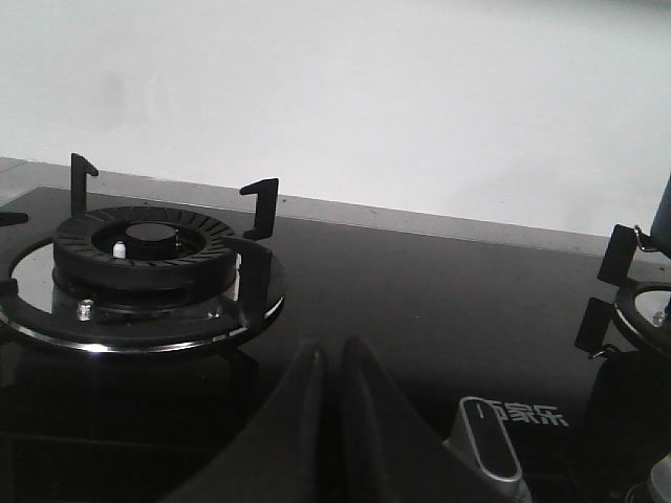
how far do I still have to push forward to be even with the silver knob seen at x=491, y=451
Estimated 45 mm.
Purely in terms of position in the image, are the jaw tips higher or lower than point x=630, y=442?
The jaw tips are higher in the image.
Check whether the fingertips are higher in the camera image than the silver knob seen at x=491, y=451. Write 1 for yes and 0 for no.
1.
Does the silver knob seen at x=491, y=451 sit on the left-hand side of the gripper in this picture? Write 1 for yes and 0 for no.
0
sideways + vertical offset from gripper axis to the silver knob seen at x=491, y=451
Shift 55 mm right and 64 mm down.
